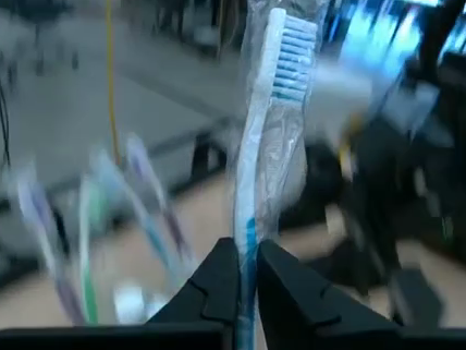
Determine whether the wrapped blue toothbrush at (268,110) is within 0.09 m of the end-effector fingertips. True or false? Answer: true
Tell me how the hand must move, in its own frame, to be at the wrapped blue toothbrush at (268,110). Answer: right: 0.007 m, up: 0.040 m, forward: 0.020 m
